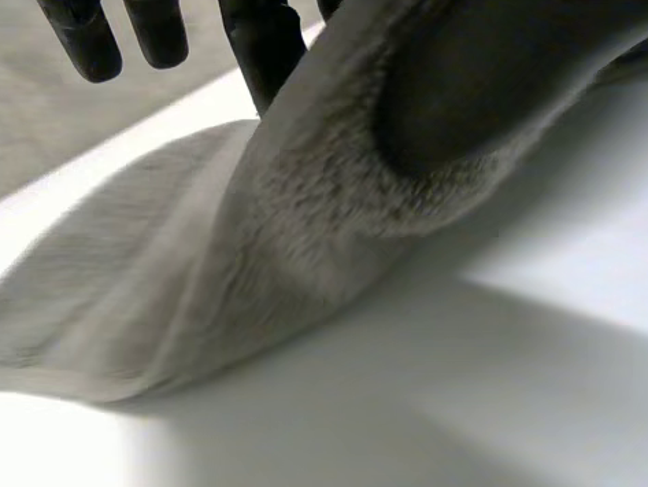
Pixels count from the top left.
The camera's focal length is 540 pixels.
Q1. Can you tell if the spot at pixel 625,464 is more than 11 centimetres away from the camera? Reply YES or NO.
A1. YES

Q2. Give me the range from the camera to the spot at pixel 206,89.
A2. 64 centimetres

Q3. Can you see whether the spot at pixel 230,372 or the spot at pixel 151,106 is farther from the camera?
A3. The spot at pixel 151,106

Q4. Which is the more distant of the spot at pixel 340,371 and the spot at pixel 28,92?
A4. The spot at pixel 28,92

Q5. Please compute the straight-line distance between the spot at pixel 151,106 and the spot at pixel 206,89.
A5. 7 centimetres

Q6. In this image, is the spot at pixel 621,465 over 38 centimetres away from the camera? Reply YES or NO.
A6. NO

